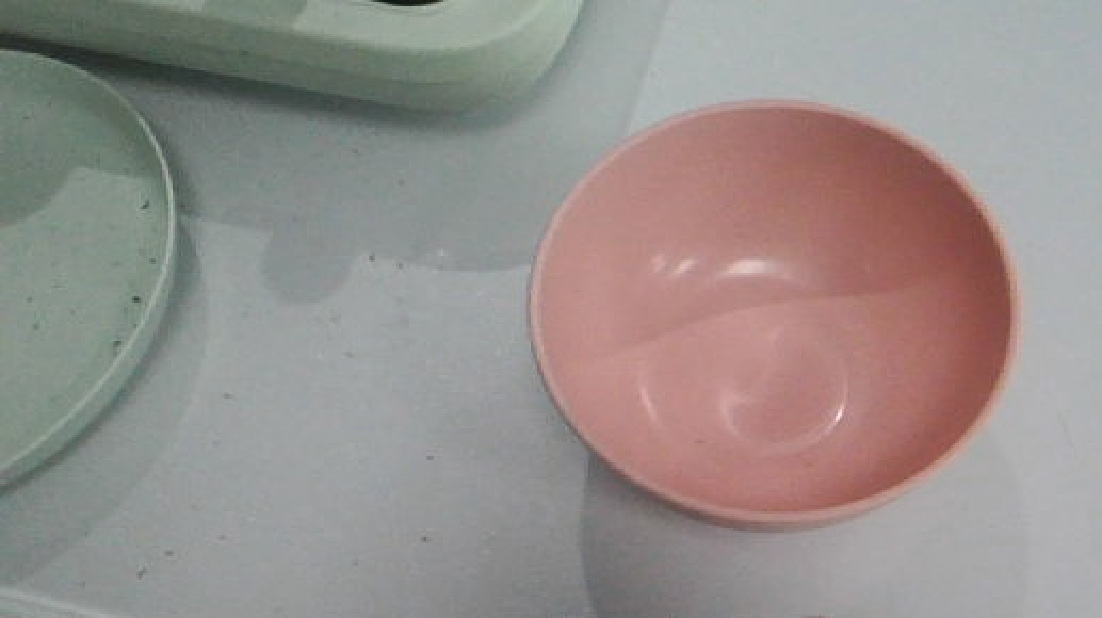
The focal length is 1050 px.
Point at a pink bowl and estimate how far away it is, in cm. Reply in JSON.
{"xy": [774, 288], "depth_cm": 34.4}
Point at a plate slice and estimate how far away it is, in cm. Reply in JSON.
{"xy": [88, 197], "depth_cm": 37.0}
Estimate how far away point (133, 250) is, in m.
0.360
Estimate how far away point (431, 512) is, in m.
0.326
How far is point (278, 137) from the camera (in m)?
0.387
